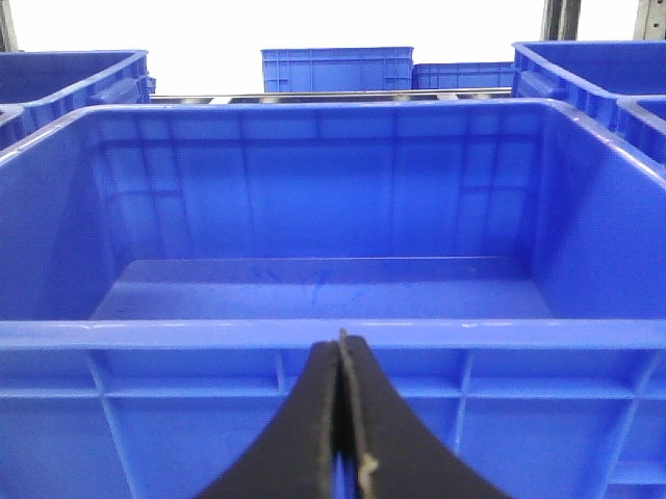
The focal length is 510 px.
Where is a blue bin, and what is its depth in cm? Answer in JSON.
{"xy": [378, 68], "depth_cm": 145.7}
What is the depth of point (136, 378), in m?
0.20
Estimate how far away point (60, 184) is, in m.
0.41
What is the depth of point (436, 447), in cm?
7.3
